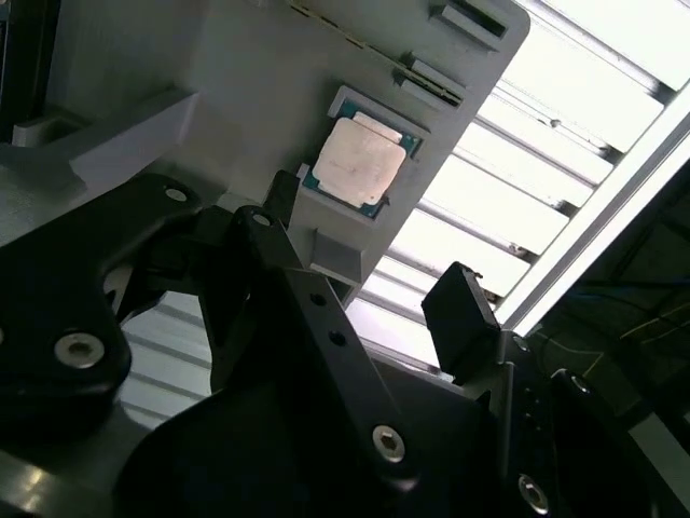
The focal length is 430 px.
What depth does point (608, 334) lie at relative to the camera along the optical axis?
4.362 ft

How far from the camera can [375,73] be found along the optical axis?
0.228 m

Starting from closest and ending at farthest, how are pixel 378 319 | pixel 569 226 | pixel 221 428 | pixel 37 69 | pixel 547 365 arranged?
pixel 221 428 < pixel 37 69 < pixel 569 226 < pixel 378 319 < pixel 547 365

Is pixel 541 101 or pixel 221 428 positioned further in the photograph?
pixel 541 101

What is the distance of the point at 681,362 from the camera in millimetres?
1407

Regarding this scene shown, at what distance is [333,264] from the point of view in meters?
0.252

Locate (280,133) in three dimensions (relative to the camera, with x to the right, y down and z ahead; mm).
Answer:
(-36, -71, 244)

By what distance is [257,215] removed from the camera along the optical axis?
112 millimetres

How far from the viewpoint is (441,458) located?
72mm

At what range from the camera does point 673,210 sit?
43.37 inches

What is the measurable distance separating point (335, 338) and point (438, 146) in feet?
0.633

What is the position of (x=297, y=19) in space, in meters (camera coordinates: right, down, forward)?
(-0.024, -0.120, 0.215)

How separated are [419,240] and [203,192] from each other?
14.2 cm

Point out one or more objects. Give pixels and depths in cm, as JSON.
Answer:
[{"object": "cpu", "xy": [360, 161], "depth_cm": 23.7}]

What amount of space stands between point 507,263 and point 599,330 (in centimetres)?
125.7

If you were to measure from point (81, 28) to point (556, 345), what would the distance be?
4.777 feet

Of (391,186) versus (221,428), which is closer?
(221,428)

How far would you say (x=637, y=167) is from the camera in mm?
258
